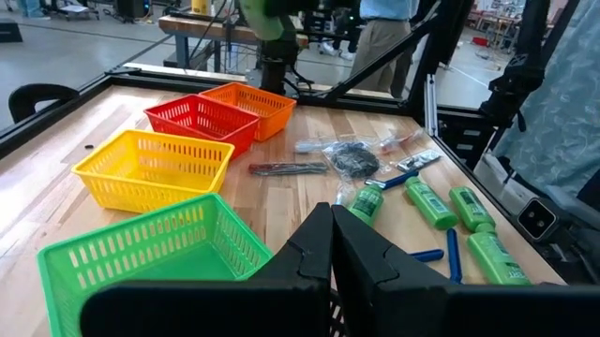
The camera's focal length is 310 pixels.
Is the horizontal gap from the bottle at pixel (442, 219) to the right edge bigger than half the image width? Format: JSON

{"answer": "no"}

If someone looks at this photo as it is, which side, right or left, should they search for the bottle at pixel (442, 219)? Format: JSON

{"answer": "right"}

